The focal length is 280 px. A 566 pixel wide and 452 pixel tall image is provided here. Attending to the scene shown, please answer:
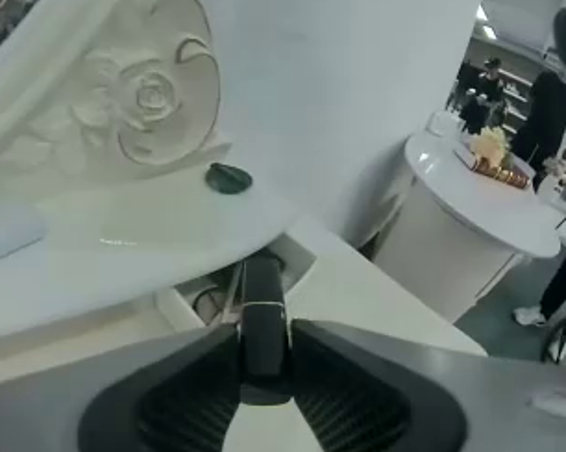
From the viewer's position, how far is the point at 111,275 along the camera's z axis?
0.187 meters

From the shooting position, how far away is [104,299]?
0.571 feet

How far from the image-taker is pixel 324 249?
0.409 meters

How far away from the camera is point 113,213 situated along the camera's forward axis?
0.230 meters

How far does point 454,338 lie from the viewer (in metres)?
0.330

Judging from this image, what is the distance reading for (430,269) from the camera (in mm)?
836

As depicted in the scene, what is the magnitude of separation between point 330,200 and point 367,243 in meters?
0.773

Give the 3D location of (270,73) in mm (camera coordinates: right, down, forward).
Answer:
(-15, -217, 361)

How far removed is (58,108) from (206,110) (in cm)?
14.7

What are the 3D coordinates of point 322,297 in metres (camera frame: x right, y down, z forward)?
(0.048, 0.087, 0.339)

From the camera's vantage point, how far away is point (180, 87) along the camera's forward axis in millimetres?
236

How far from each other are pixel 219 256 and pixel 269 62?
27.9 cm

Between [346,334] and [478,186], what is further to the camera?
[478,186]

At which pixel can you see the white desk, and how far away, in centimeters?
(91, 256), 19.2 centimeters

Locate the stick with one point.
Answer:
[261, 310]

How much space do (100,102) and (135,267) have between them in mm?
144

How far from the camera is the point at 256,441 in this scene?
0.670ft

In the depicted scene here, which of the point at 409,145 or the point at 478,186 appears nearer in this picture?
the point at 478,186

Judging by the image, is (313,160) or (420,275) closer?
(313,160)
